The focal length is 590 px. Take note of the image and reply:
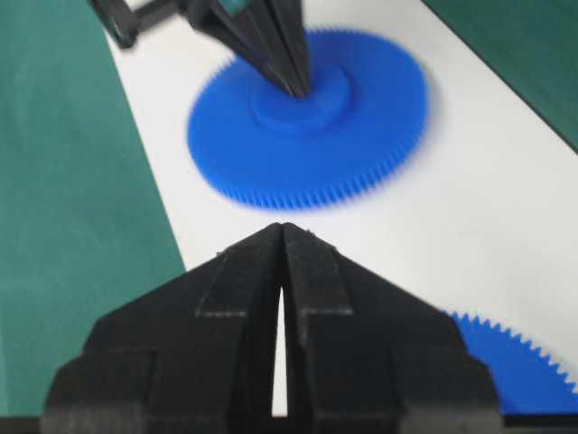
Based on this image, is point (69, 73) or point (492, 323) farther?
point (69, 73)

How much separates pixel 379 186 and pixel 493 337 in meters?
0.105

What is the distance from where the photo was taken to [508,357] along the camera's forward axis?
0.260m

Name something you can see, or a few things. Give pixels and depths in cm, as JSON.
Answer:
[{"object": "small gear", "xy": [520, 366], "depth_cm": 25.7}, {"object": "large gear", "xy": [362, 136], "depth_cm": 33.6}]

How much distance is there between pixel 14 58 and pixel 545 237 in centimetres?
40.0

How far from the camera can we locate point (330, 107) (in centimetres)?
34.5

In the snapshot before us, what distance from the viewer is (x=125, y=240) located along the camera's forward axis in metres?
0.347

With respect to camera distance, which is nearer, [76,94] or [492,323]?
[492,323]

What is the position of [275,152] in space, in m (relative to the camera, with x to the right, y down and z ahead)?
(-0.005, -0.043, 0.344)

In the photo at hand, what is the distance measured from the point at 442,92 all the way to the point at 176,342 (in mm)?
311

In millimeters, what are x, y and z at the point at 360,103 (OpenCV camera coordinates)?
(45, -72, 350)

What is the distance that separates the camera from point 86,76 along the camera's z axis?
0.430 metres

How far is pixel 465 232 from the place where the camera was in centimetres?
30.2

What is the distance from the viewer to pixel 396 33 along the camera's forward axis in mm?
387

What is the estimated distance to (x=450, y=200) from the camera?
0.314 m

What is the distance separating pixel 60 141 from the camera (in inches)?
15.72

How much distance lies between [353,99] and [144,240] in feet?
0.491
